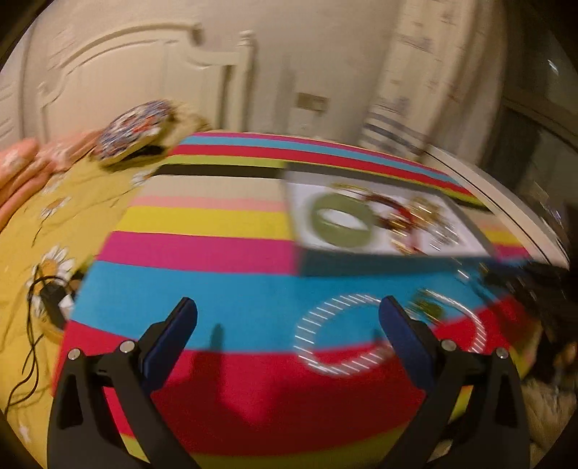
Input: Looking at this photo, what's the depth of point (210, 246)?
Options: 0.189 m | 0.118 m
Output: 0.189 m
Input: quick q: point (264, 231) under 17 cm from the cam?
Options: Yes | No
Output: No
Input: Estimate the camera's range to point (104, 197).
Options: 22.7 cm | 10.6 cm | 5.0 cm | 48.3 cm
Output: 48.3 cm
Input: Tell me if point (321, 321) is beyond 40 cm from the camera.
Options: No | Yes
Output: No
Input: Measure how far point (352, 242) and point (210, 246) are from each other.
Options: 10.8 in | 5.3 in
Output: 5.3 in
